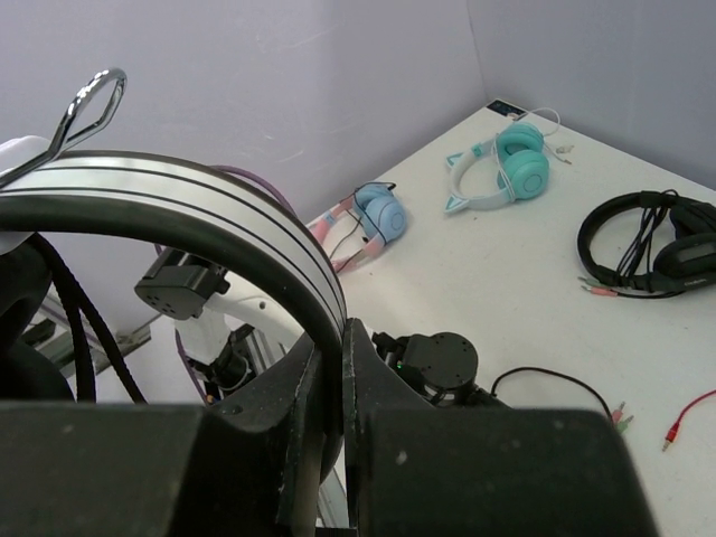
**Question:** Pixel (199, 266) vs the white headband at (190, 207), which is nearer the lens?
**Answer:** The white headband at (190, 207).

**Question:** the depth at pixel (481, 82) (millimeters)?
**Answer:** 1024 mm.

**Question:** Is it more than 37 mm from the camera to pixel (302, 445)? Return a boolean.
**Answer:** True

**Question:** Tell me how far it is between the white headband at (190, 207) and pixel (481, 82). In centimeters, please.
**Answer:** 108 cm.

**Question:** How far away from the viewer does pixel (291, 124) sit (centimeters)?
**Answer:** 89 cm.

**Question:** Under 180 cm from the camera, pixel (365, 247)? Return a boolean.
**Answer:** True

